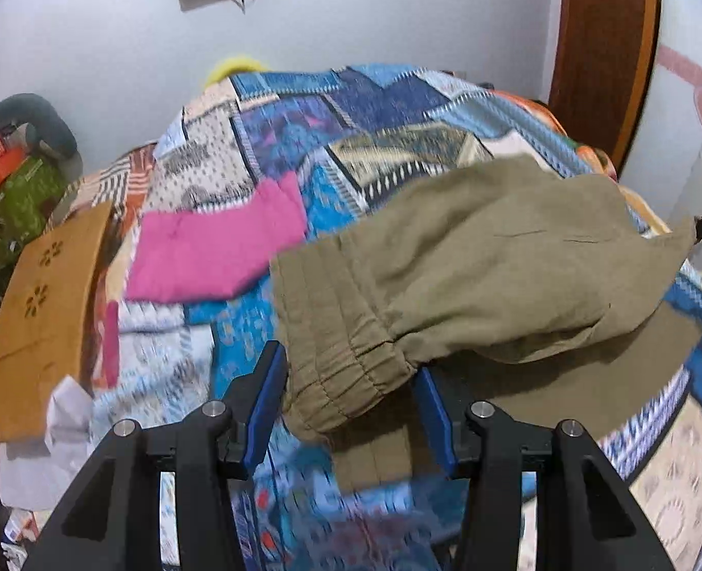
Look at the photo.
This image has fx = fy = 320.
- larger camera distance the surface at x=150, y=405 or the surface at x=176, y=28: surface at x=176, y=28
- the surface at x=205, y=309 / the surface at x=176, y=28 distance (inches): 51.8
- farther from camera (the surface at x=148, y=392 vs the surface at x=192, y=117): surface at x=192, y=117
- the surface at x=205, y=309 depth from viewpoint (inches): 13.0
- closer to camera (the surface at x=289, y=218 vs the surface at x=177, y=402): surface at x=177, y=402
